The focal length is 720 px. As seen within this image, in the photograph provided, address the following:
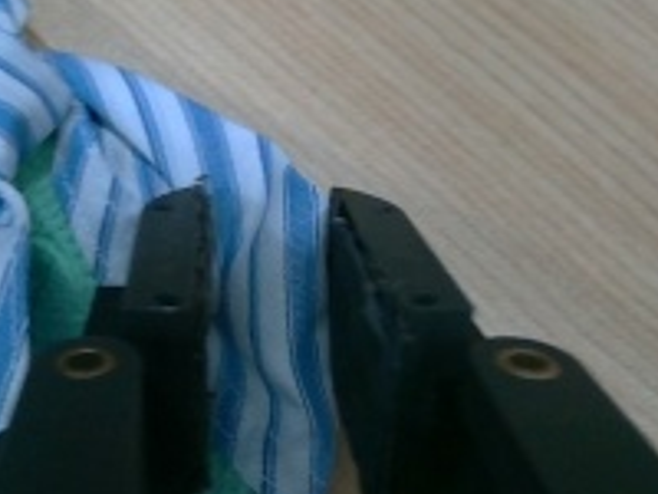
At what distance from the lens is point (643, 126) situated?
0.416 ft

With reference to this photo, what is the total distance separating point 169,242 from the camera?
7.9cm

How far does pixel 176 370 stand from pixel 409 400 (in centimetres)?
2.3

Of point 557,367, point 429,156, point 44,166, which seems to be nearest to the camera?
point 557,367

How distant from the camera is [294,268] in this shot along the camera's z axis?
9.1 centimetres

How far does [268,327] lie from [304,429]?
0.01 metres

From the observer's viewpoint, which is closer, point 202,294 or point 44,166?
point 202,294

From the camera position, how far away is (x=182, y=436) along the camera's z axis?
70 mm

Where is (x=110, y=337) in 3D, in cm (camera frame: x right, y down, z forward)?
(-2.1, 0.9, 6.8)

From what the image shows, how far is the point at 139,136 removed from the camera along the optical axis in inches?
3.72

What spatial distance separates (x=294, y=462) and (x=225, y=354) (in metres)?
0.01

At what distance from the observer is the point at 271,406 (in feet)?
0.29

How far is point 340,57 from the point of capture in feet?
0.41

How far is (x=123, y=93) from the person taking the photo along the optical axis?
0.10m

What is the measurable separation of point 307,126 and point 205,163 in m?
0.03

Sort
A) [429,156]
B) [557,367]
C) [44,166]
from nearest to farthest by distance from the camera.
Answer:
1. [557,367]
2. [44,166]
3. [429,156]

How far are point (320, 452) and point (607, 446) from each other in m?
0.04

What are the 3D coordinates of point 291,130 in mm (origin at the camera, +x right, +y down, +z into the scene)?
(-7, -20, 122)

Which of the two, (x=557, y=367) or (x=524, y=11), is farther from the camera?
(x=524, y=11)

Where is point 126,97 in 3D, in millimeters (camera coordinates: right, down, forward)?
(-28, -21, 95)

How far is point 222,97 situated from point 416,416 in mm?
70

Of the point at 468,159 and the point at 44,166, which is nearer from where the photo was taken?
the point at 44,166

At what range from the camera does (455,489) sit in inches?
2.91
